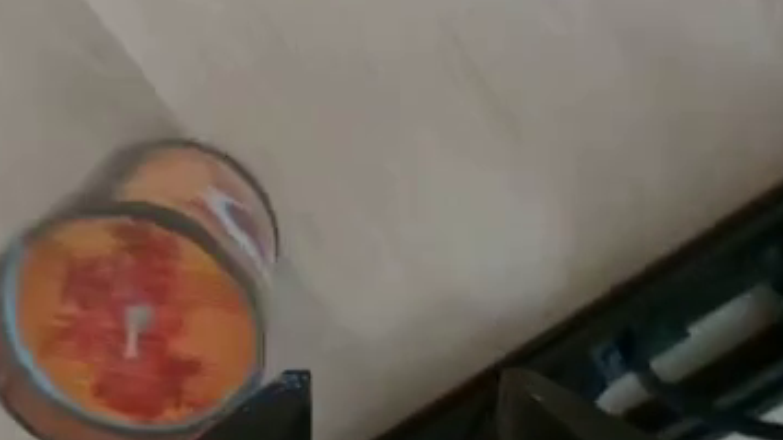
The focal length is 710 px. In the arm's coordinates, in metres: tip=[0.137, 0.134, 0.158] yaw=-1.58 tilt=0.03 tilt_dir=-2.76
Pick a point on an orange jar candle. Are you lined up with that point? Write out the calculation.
Orange jar candle: at (132, 333)
Spot straight below the gripper: (358, 156)
Offset right in the image: about -0.066 m
Offset up in the image: about -0.030 m
Image right, in the arm's axes = (cos(yaw), sin(yaw)) = (cos(-1.58), sin(-1.58)) = (-0.009, -1.000)
Image up, in the arm's axes = (-sin(yaw), cos(yaw)) = (1.000, -0.009)
Move = offset right * image right + offset up * image up = -0.066 * (-0.009, -1.000) + (-0.030) * (1.000, -0.009) = (-0.029, 0.066) m
Target = tip + move = (0.137, 0.134) + (-0.029, 0.066) = (0.108, 0.200) m
Length of the move = sqrt((-0.029)^2 + 0.066^2) = 0.072 m
Lined up (within 0.02 m)? 0.072 >= 0.02, so no
